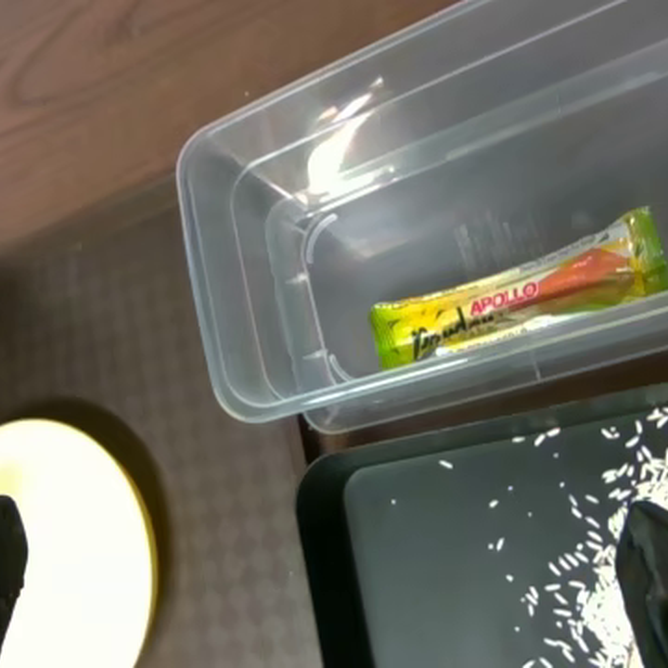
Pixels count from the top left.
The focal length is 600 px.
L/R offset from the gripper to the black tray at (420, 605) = Right 5.1 centimetres
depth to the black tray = 29.3 centimetres
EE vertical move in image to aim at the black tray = Down
